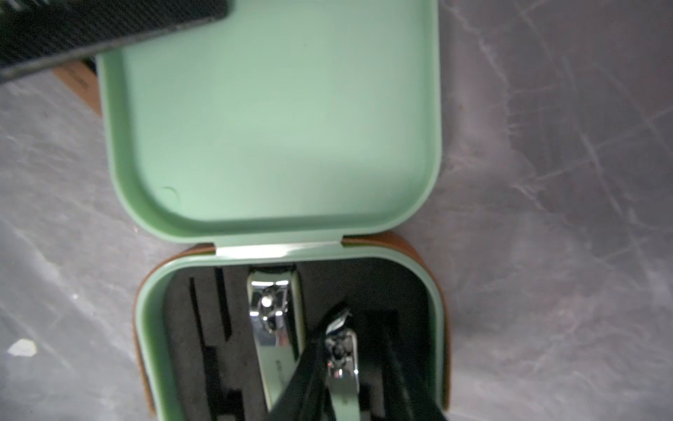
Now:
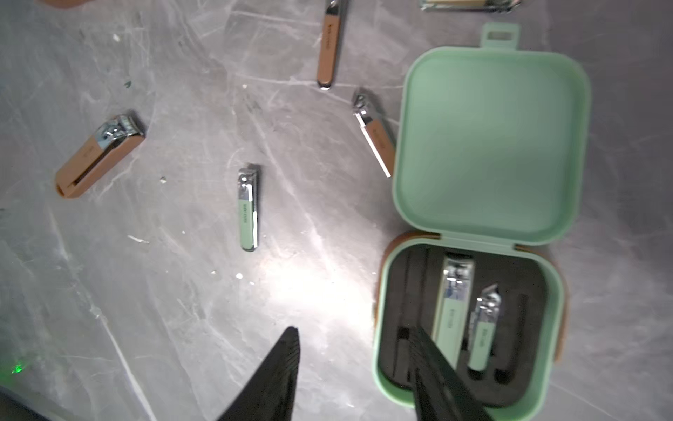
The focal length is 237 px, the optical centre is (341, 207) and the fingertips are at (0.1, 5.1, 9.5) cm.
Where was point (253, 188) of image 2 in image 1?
out of view
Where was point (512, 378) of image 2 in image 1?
out of view
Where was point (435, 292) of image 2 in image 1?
[250, 337]
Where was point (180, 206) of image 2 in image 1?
out of view
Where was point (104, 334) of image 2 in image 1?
out of view
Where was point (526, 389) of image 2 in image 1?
out of view
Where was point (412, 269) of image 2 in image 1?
[203, 306]
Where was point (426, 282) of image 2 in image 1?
[232, 323]
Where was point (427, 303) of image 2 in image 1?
[246, 356]
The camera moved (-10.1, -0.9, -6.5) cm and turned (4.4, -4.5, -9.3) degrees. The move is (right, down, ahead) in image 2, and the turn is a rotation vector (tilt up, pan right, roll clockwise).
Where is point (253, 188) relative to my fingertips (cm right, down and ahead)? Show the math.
In image 1: out of view, so can't triangulate
Depth: about 17.1 cm
Right of the camera = (x - centre x) * depth / focal length = (253 - 341) * 17.1 / 237 = -6.3 cm
Down from the camera = (y - centre y) * depth / focal length = (188 - 207) * 17.1 / 237 = -1.4 cm
From the fingertips = (right, down, depth) - fingertips = (-6.3, -1.4, 17.1) - (0.1, 5.1, 9.5) = (-6.4, -6.5, 7.6) cm
Between the fingers? no
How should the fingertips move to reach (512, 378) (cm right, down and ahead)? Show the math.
In image 1: out of view, so can't triangulate
Depth: about 15.4 cm
Right of the camera: about 11.2 cm
Down from the camera: about 10.4 cm
From the fingertips = (right, down, depth) - fingertips = (11.2, 10.4, 15.4) - (0.1, 5.1, 9.5) = (11.1, 5.3, 5.9) cm
Between the fingers? no
